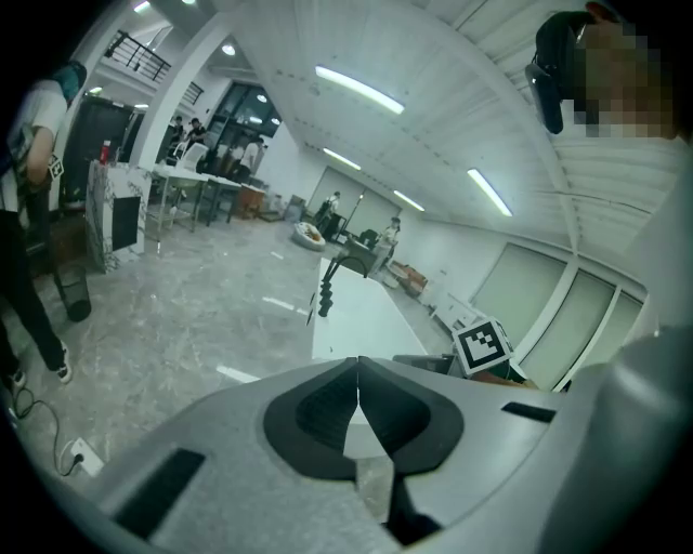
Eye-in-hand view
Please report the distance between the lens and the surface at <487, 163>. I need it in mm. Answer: 1763 millimeters
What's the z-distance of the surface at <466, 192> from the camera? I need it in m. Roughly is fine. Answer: 2.90 meters
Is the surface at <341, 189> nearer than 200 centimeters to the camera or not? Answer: no
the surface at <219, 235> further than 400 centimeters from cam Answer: no
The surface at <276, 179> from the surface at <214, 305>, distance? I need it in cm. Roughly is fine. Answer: 545 centimeters
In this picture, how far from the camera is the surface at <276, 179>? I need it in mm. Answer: 4859 millimeters
